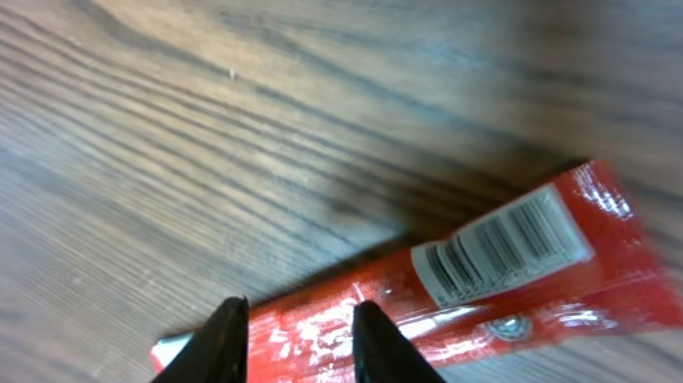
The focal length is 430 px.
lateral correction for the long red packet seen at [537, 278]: Right 5 cm.
